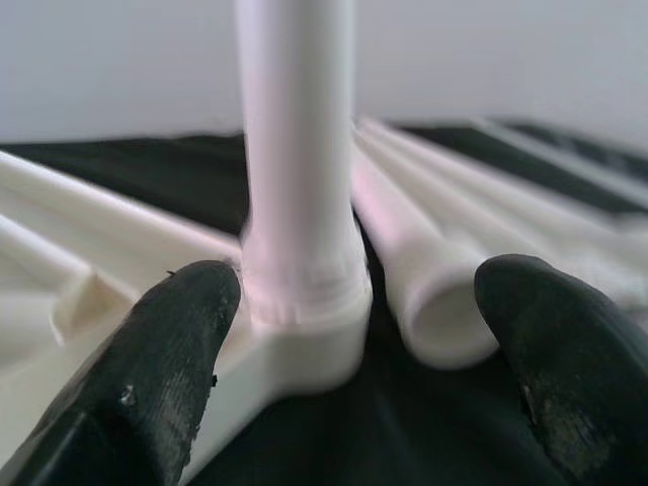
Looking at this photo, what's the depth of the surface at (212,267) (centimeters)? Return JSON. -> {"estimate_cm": 9.3}
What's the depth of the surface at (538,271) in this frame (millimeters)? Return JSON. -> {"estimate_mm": 83}
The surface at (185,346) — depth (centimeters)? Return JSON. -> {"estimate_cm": 6.9}
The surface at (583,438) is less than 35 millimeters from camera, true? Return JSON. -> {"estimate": false}
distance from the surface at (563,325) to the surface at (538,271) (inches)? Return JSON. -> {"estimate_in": 0.6}
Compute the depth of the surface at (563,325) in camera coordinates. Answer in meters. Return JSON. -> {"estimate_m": 0.070}
